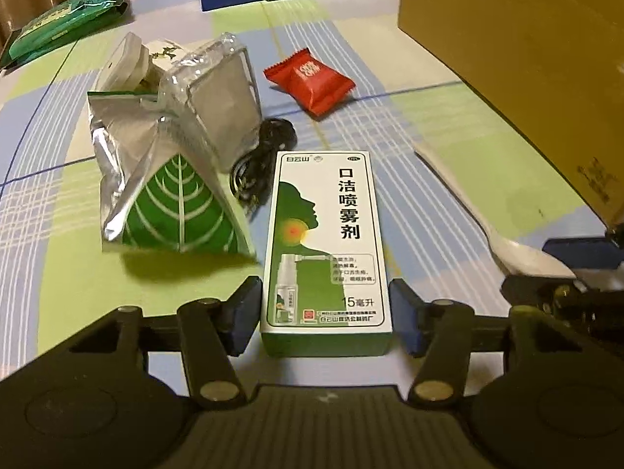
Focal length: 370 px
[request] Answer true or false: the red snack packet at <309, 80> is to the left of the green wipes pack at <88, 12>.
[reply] false
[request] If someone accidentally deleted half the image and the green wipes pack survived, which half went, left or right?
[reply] right
